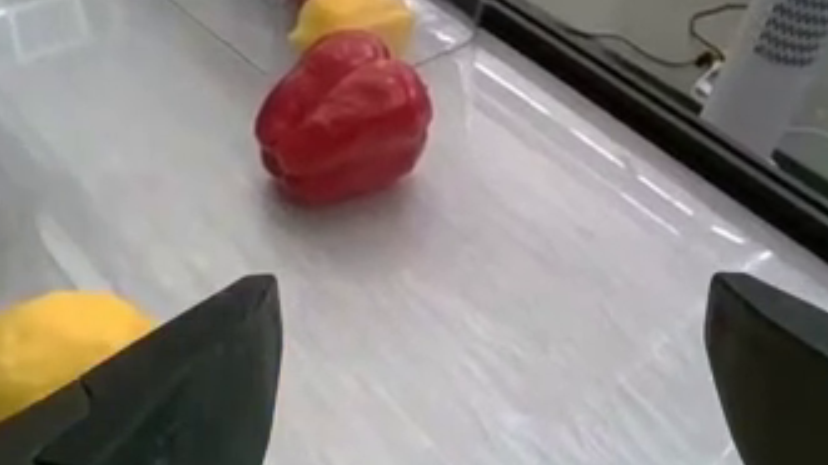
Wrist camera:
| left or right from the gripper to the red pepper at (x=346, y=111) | left |
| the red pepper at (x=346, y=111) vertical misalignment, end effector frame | down 42 mm |
